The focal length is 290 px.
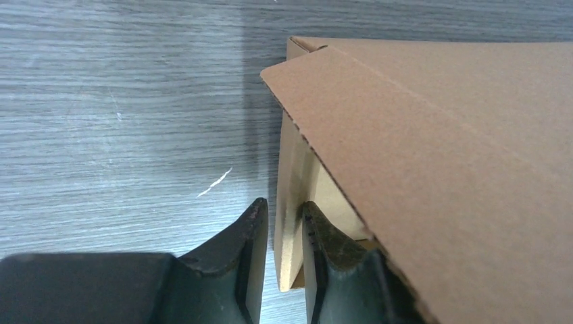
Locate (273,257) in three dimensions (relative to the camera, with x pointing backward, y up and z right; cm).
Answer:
(-19.5, -6.2, -0.9)

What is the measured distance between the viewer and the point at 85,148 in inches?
5.31

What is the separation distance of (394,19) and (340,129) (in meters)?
0.100

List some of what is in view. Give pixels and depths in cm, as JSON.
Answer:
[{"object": "small white scratch", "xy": [215, 183], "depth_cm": 15.9}, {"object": "grey wood-grain worktop", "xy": [102, 101], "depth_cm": 12.8}, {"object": "cardboard box", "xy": [473, 135], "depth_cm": 6.8}]

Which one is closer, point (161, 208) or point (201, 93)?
point (201, 93)

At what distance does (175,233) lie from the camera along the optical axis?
0.550ft

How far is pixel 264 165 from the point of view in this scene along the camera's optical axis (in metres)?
0.162

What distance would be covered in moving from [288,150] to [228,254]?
73 millimetres

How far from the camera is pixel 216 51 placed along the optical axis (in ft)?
0.425

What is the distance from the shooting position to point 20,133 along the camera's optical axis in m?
0.126

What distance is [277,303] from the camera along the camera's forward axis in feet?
0.712

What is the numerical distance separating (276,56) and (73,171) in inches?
4.38

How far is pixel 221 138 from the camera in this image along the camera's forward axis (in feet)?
0.487

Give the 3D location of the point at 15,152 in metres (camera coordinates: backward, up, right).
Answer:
(-0.128, 0.005, -0.120)

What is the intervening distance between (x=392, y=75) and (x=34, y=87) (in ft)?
0.461

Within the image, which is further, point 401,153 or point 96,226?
point 96,226

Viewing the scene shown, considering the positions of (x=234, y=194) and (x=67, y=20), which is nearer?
(x=67, y=20)

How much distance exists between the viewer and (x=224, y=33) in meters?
0.127
